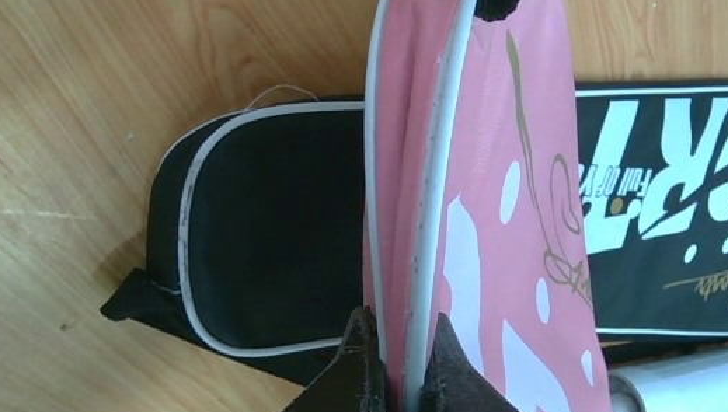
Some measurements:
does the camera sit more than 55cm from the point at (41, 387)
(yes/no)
no
